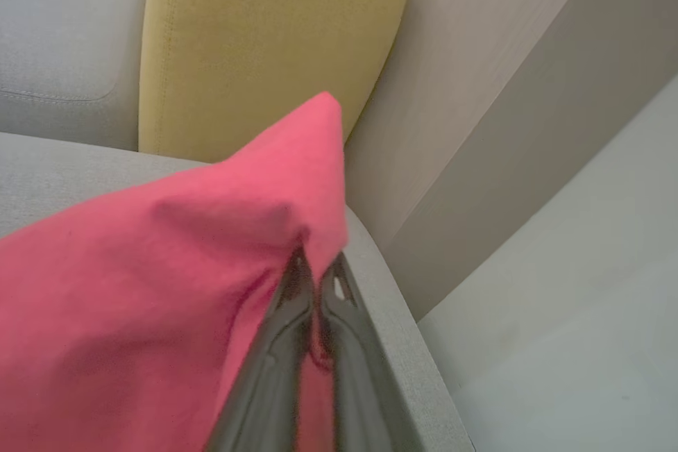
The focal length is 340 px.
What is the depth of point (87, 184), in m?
0.32
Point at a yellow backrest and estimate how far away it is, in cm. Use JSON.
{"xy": [271, 23], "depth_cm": 38.9}
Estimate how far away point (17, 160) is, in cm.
30.8
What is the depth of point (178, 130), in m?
0.46
